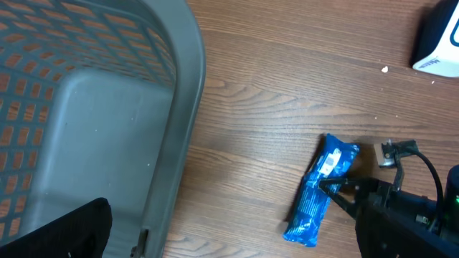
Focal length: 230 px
Is the basket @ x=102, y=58 at a distance of less than 530 millimetres from the tips of the gripper fingers? True or false?
Answer: true
Is the blue packet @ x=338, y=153 at a distance of less than 150 millimetres from the tips of the gripper fingers? True or false?
Answer: false
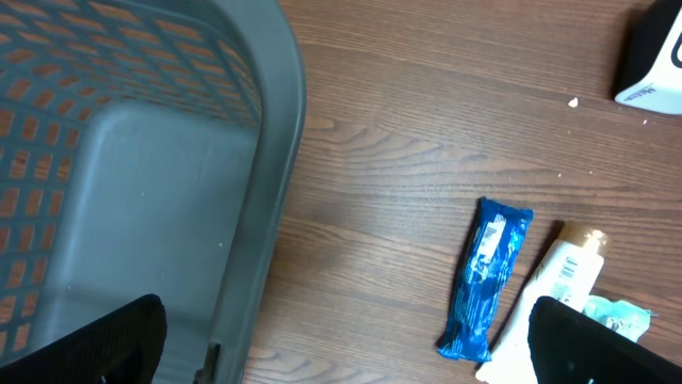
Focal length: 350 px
Is the white tube at a distance of less than 800 millimetres from the tips of the gripper fingers? True or false?
Answer: true
Is the blue packet @ x=503, y=223 at a distance of less than 800 millimetres from the tips of the gripper fingers? True or false?
Answer: true
